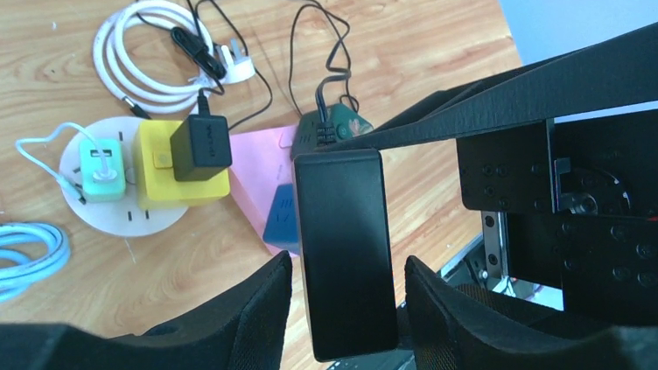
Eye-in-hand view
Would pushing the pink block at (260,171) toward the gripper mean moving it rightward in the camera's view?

yes

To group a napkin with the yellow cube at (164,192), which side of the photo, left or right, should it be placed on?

left

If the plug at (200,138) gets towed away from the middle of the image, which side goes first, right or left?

left

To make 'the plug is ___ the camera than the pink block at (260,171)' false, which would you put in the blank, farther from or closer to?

farther from

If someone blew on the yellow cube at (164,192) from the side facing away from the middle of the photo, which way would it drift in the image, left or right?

right

